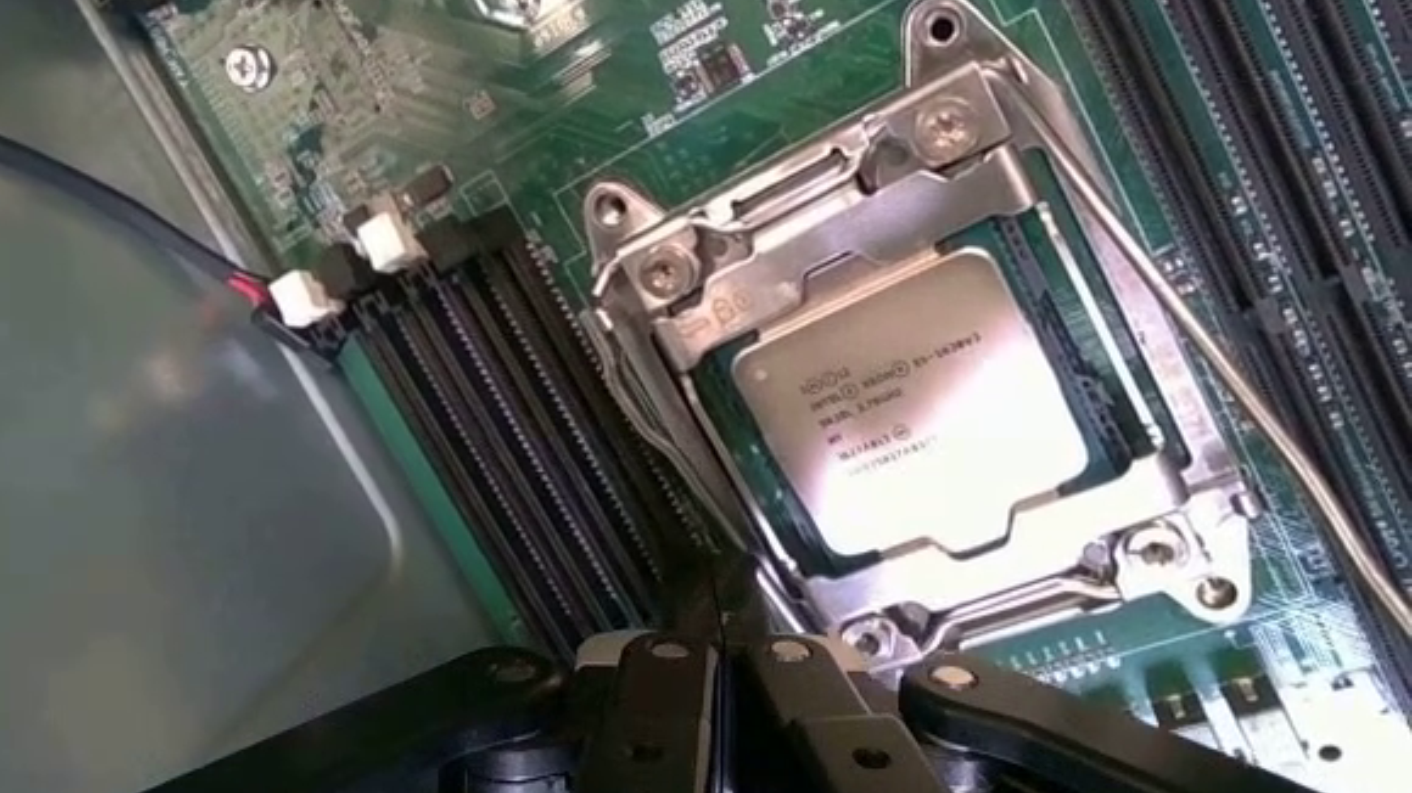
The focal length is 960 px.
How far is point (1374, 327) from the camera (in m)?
0.13
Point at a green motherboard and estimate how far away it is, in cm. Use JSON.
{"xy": [709, 8], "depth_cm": 14.4}
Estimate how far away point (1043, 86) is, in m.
0.13
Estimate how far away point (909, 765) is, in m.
0.08
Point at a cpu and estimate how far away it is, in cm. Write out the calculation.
Pixel: (940, 402)
Endpoints: (791, 484), (1048, 356)
Size in pixels = sqrt((1048 - 791)^2 + (484 - 356)^2) = 287 px
Physical size ≈ 4.3 cm
Depth = focal length * physical size / size in pixels = 960 * 4.3 / 287 = 14.4 cm
